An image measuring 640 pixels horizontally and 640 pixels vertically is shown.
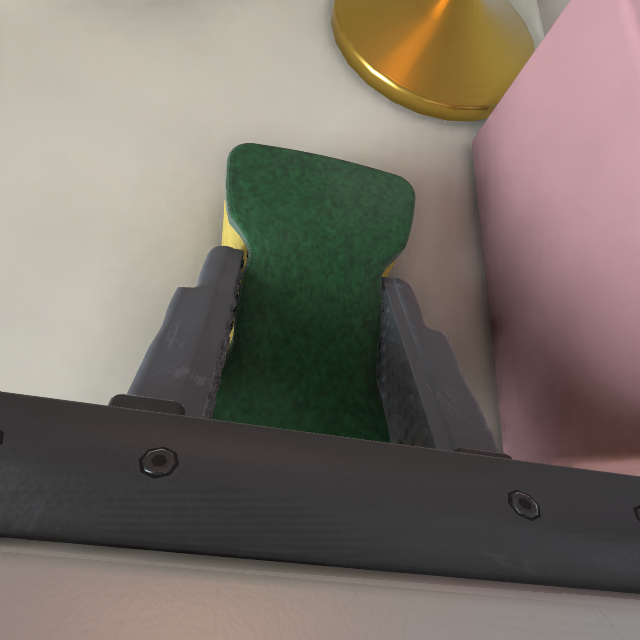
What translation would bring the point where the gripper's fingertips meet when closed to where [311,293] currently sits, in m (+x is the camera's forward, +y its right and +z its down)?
(-0.018, 0.001, 0.003)

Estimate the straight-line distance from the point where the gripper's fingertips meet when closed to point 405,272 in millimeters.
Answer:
49

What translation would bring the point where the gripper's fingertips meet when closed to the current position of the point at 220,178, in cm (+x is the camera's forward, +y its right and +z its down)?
(2.9, -3.6, -4.6)

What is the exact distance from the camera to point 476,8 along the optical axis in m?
0.214

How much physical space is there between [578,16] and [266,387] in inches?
6.11

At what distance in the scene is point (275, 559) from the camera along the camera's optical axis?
0.051 m

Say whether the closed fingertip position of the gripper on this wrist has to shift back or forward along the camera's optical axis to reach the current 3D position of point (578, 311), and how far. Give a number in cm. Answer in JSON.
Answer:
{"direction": "back", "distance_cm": 2.0}

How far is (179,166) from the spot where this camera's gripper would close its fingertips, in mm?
77

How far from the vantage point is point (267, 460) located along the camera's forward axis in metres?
0.061

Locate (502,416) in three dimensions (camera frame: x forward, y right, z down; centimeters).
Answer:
(16.4, 6.6, 3.5)

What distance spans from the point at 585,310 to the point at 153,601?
0.130 m

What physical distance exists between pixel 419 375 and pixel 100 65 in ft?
0.605

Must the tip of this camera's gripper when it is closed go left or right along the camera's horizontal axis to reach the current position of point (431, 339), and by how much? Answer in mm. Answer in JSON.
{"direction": "right", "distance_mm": 34}

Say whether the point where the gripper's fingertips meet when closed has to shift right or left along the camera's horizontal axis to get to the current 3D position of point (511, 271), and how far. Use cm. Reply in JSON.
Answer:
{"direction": "right", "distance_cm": 7.5}

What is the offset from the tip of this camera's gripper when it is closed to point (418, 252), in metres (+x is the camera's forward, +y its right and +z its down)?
(0.035, 0.044, -0.017)

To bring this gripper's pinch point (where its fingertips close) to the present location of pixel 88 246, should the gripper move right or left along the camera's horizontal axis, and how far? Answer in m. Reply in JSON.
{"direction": "left", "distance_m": 0.077}

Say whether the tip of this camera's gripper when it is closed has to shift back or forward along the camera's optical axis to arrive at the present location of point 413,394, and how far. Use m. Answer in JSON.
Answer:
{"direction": "back", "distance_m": 0.047}

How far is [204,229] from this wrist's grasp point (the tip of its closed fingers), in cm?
5.0

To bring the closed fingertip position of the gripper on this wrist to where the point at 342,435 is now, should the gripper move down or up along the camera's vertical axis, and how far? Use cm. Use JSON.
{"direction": "down", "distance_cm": 4.1}

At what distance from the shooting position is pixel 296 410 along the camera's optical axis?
0.121m
